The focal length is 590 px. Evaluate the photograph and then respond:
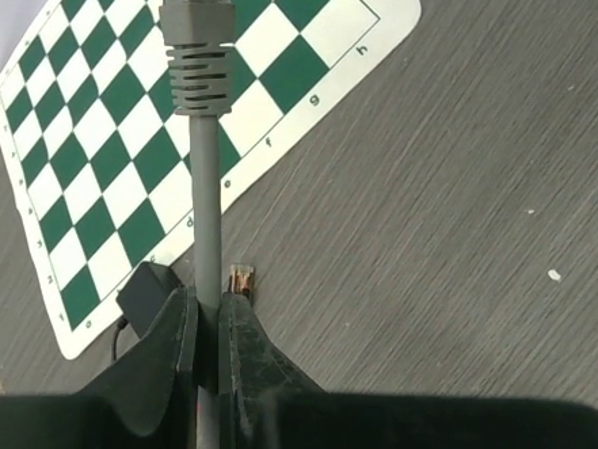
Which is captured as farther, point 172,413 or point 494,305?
point 494,305

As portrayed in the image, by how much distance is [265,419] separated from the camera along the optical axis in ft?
0.136

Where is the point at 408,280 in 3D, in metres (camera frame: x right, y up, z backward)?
(0.051, -0.027, -0.290)

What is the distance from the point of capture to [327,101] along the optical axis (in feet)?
1.109

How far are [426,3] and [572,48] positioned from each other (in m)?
0.079

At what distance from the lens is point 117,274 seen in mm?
402

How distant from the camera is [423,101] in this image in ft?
1.009

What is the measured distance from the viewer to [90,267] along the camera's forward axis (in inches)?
16.51

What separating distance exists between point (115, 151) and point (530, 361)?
1.029 ft

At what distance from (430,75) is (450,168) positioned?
5.2cm

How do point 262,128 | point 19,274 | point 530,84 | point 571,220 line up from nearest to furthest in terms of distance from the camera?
point 571,220 → point 530,84 → point 262,128 → point 19,274

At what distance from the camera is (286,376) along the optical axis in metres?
0.091

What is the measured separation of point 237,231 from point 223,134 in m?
0.067

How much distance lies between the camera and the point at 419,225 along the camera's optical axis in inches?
11.57

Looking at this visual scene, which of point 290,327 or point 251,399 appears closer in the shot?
point 251,399

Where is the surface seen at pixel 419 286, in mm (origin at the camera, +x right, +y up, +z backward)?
(56, -30, -287)

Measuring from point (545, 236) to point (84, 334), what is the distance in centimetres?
30.3

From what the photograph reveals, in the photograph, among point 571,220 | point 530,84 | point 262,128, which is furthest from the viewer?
point 262,128

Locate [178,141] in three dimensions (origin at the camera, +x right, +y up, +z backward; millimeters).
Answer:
(-84, 57, -397)

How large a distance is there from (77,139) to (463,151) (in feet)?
1.026

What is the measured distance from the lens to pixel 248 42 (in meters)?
0.381

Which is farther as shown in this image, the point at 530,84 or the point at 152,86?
the point at 152,86

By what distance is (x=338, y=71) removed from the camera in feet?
1.112
